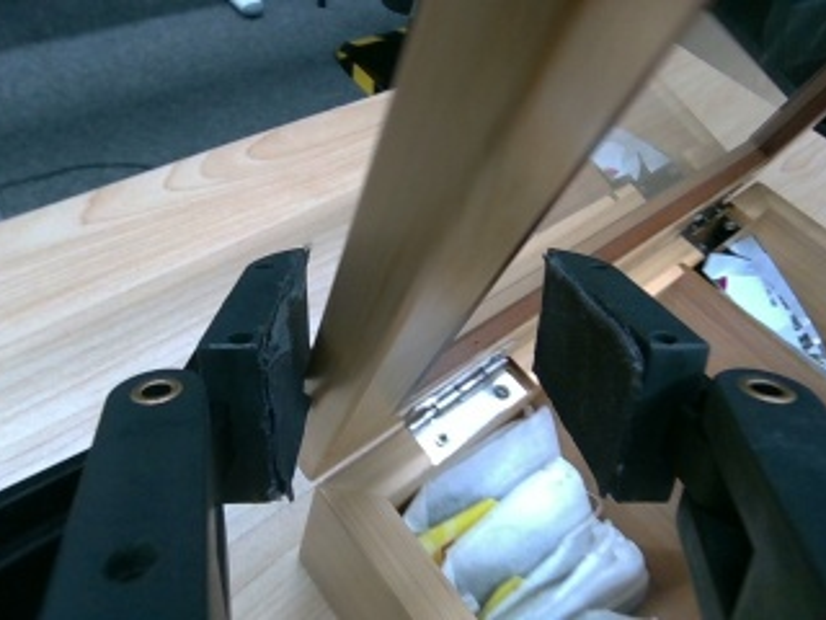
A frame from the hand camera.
Give me the range from the camera to the silver hinge at (450, 417). [centimeters] A rough figure will do. Return JSON. -> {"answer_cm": 15}
